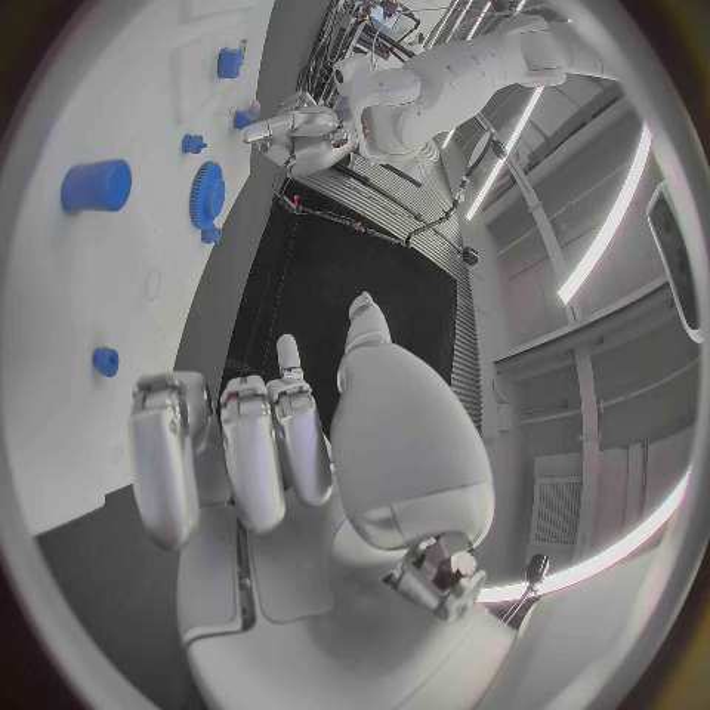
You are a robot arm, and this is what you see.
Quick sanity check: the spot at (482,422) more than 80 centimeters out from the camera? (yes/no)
yes
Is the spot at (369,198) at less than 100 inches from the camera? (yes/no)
yes
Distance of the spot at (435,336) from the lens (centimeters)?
119.7
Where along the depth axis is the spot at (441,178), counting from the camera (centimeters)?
194.5
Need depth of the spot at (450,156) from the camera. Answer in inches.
89.9
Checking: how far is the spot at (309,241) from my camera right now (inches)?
37.2
